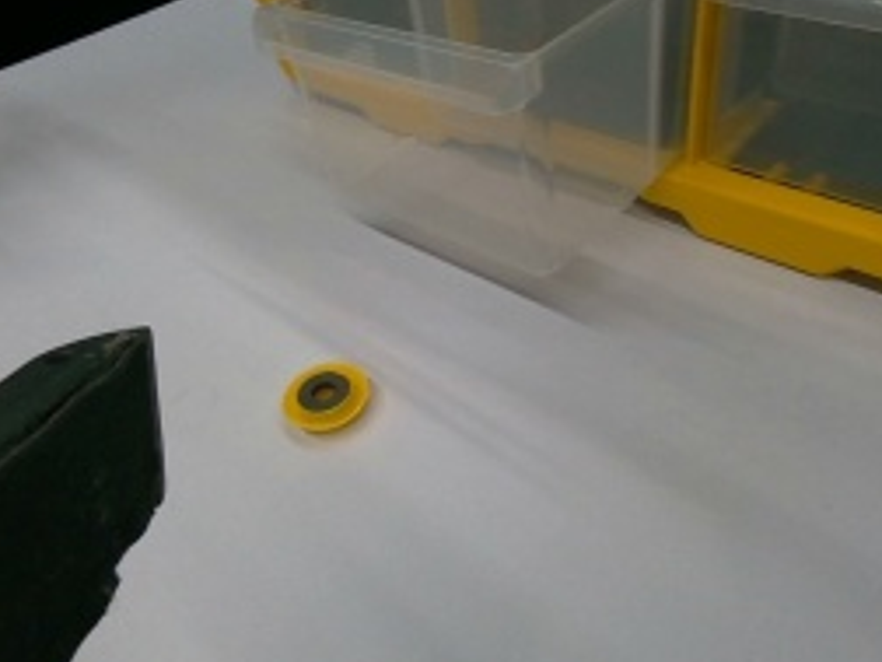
The span of the yellow disc from edge to edge is 0.028 m.
Relative to the camera, the yellow disc sits at a depth of 0.259 m.
